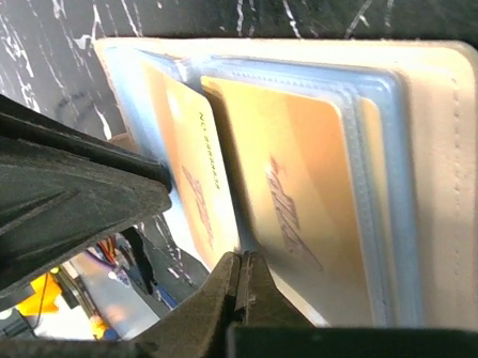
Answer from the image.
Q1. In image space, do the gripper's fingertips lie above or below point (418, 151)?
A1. Below.

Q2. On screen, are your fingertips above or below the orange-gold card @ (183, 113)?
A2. Below.

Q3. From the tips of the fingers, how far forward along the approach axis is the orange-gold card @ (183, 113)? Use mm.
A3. Roughly 33 millimeters.

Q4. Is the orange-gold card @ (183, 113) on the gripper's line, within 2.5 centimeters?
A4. no

